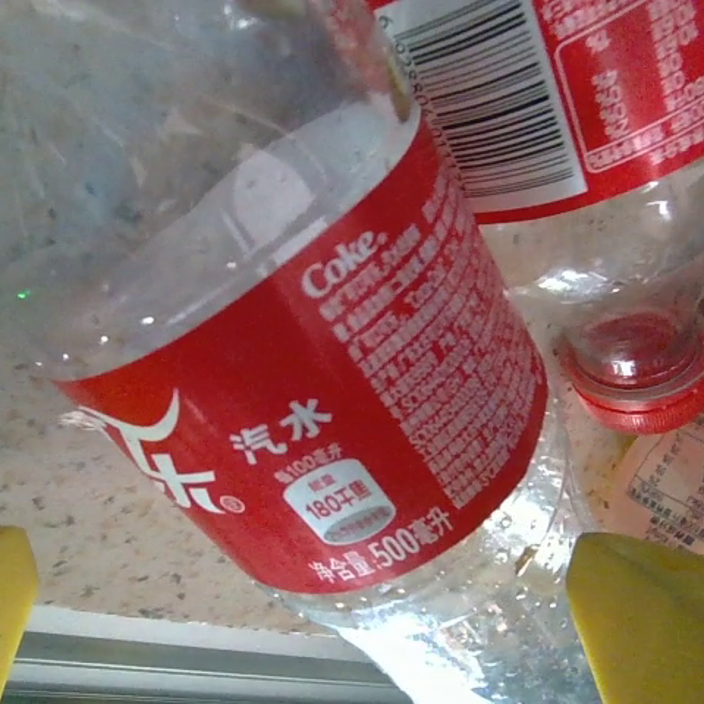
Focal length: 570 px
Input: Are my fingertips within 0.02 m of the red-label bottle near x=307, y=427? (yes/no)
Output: no
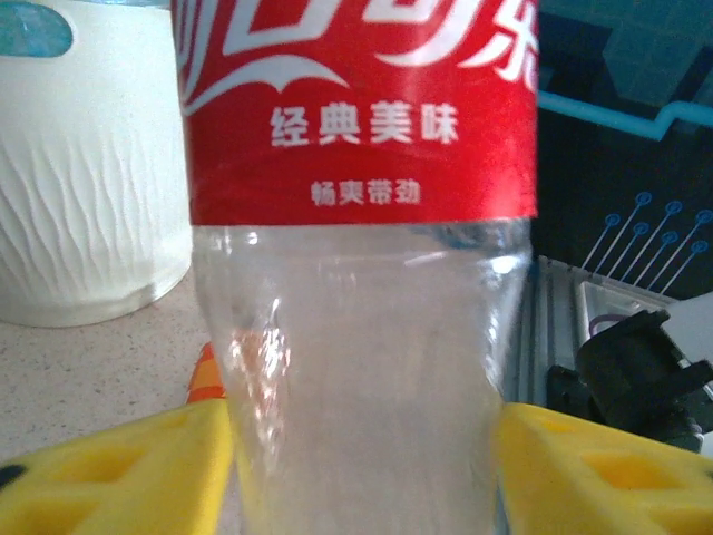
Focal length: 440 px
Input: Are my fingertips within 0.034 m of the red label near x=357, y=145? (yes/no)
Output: no
